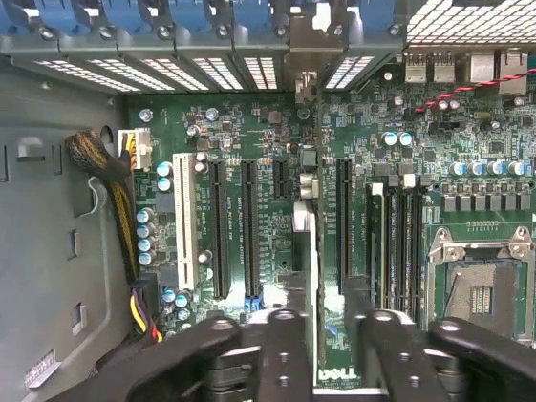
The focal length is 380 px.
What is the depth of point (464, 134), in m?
0.249
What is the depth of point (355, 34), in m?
0.134
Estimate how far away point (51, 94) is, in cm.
17.0
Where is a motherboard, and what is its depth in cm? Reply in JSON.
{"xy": [272, 199], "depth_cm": 24.6}
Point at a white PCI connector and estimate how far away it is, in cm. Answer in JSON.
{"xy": [183, 162], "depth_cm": 22.9}
